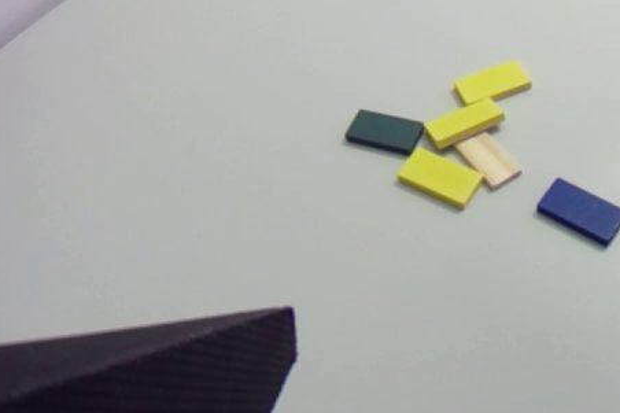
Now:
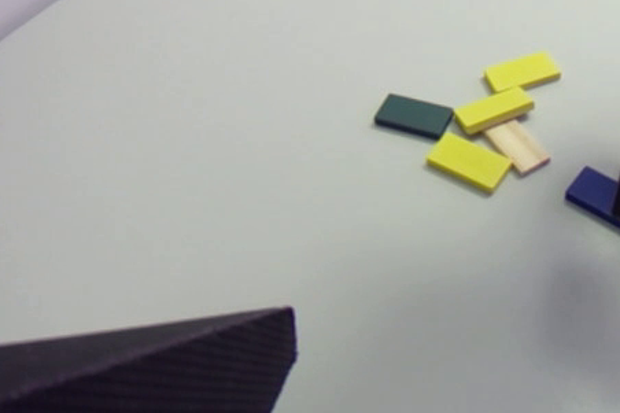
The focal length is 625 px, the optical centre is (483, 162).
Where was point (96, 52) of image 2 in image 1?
[74, 74]
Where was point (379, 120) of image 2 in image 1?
[350, 136]
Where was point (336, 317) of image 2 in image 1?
[313, 337]
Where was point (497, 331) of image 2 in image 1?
[472, 347]
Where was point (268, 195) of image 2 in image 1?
[244, 216]
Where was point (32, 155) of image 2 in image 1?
[14, 181]
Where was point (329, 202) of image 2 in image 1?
[304, 221]
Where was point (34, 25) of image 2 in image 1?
[13, 47]
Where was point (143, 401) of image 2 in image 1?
on the gripper
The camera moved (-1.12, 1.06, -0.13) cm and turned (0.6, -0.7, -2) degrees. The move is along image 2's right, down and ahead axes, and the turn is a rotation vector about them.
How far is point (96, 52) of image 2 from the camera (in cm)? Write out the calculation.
Same point in image 1: (74, 74)
Lens distortion: too large to triangulate
Estimated depth ≈ 42.5 cm
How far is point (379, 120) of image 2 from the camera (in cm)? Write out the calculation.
Same point in image 1: (350, 136)
Lens distortion: small
With the camera's turn undone = (350, 136) rotated by (-0.6, 0.7, 2) degrees = (359, 138)
Shift in x = 359 − 379 = -20 px
Pixels from centre = 359 − 483 = -124 px
Depth = (focal length × move right − pixels from centre × move ahead) ÷ shift = (625 × (-1.12) − (-124) × (-0.13)) ÷ (-20) = (-700 − 16.12) ÷ (-20) = -716.12 ÷ (-20) = 35.8 cm
